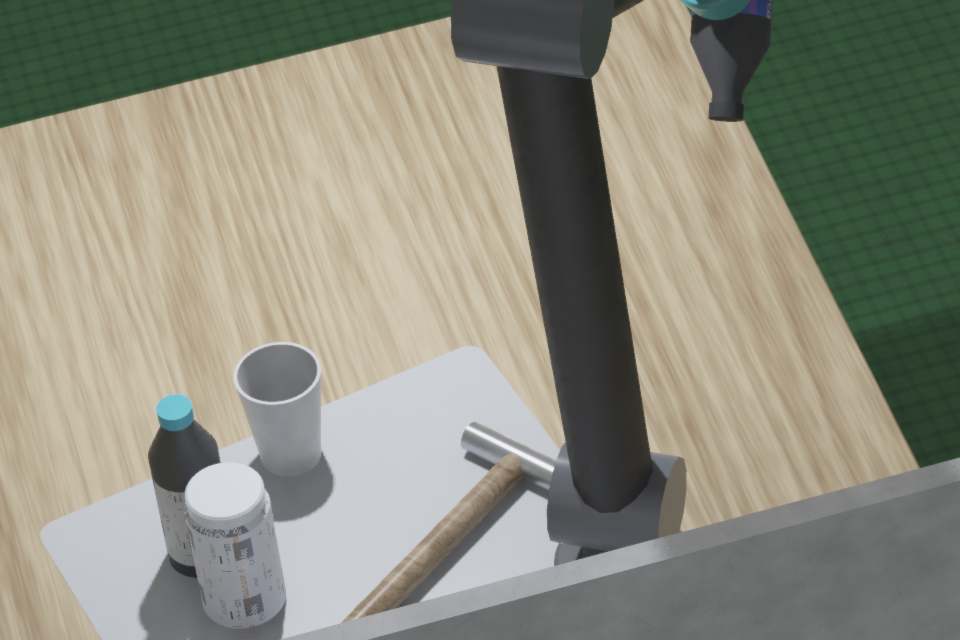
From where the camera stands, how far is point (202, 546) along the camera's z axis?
3378 mm

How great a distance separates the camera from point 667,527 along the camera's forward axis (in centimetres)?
335.3

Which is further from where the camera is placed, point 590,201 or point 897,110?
point 897,110

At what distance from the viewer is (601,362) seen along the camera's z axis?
125.03 inches

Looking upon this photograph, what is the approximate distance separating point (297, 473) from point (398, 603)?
0.190 m

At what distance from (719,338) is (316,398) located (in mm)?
381

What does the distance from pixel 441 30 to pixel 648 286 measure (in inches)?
16.64

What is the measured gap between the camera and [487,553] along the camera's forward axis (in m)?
3.483

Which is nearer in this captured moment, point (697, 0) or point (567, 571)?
point (567, 571)

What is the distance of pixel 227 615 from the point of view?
3429mm

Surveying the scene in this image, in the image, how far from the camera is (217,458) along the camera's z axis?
342.3cm

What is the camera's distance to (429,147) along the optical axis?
3861 mm

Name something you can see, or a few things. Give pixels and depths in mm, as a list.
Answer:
- bottle (731, 55): 3469 mm
- jar (234, 545): 3367 mm

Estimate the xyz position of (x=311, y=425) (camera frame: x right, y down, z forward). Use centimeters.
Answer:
(-14.6, 9.1, 353.1)

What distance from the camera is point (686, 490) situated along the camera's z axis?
340.0cm

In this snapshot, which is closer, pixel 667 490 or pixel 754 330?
pixel 667 490

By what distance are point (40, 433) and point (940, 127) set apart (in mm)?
1802

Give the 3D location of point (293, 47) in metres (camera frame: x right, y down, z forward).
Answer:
(-0.243, -0.356, 5.333)
